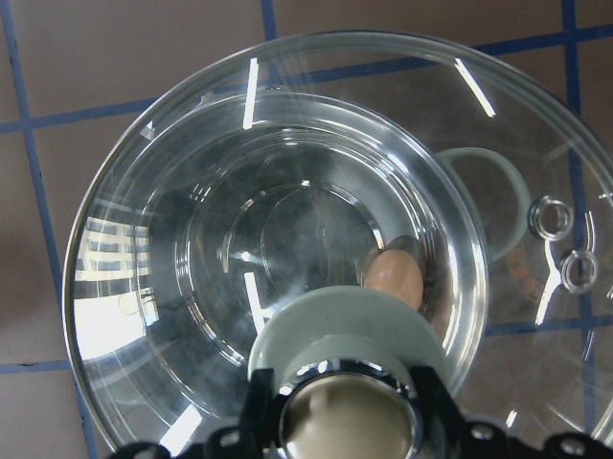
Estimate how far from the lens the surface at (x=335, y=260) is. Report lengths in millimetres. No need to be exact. 302 mm
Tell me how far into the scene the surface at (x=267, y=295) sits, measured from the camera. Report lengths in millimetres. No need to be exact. 304 mm
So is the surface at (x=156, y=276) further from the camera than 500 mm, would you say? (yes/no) No
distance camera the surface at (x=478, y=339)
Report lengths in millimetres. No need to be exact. 256 mm
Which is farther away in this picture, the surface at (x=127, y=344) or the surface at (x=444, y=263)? The surface at (x=444, y=263)
